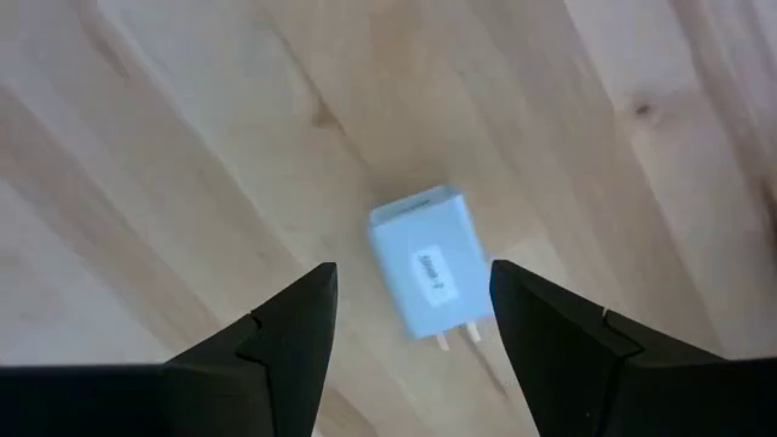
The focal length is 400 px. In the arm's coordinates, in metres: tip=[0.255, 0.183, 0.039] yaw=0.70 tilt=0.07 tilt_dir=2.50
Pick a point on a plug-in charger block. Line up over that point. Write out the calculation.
Plug-in charger block: pixel (425, 242)
Spot straight below the gripper: (417, 248)
Error right in the image ~ 0.002 m
Error up in the image ~ 0.002 m
Image right, in the arm's axes = (cos(yaw), sin(yaw)) = (cos(0.70), sin(0.70)) = (0.765, 0.644)
Image up, in the arm's axes = (-sin(yaw), cos(yaw)) = (-0.644, 0.765)
Move = error right * image right + error up * image up = 0.002 * (0.765, 0.644) + 0.002 * (-0.644, 0.765) = (0.000, 0.003) m
Goal = tip + move = (0.255, 0.183) + (0.000, 0.003) = (0.255, 0.186) m
Distance to move = sqrt(0.000**2 + 0.003**2) = 0.003 m
Lined up before the move (within 0.02 m)? 0.003 < 0.02, so yes
